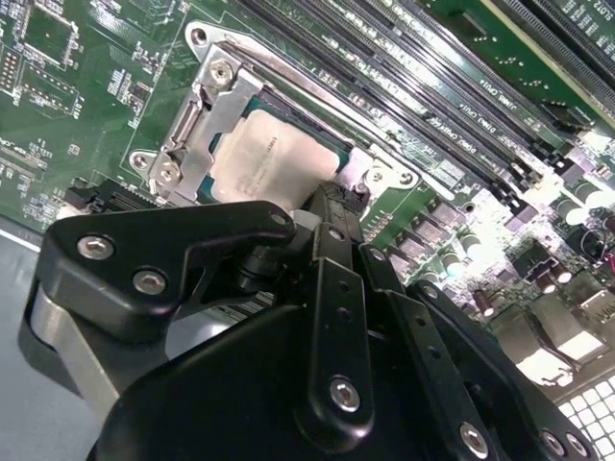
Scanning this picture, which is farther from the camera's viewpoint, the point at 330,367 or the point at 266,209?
the point at 266,209

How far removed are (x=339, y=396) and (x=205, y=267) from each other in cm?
4.9

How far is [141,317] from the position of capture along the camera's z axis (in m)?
0.065

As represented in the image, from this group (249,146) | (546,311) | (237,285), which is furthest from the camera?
(546,311)

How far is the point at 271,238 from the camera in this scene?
0.341 ft

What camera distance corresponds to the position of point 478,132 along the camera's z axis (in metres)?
0.142

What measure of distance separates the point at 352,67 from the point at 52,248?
10.9 cm

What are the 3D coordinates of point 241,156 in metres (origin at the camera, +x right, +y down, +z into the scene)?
(-0.024, -0.028, 0.146)

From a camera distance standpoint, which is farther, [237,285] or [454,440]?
[237,285]

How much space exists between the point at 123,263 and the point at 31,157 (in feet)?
0.411

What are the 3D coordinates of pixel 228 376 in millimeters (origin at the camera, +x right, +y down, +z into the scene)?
(-13, 25, 64)

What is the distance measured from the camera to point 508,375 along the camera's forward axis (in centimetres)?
9.3

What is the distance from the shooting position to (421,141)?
0.147 metres

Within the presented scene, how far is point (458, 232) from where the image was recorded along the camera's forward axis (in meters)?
0.170

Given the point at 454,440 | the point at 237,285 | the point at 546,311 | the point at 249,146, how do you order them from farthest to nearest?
the point at 546,311, the point at 249,146, the point at 237,285, the point at 454,440

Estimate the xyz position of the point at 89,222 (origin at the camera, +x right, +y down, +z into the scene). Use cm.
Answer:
(-4.2, -0.1, 7.3)

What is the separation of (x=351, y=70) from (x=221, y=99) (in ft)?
0.154

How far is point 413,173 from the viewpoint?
0.508ft

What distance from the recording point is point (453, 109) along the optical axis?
0.453 feet

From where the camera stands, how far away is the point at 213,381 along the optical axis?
0.062 m

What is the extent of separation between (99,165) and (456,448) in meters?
0.160

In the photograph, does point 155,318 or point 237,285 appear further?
point 237,285
